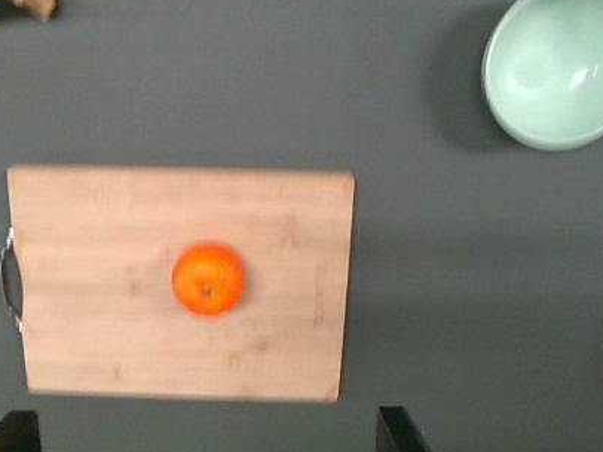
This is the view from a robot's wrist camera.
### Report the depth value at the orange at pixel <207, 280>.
51.6 centimeters

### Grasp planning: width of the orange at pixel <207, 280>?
6.6 centimeters

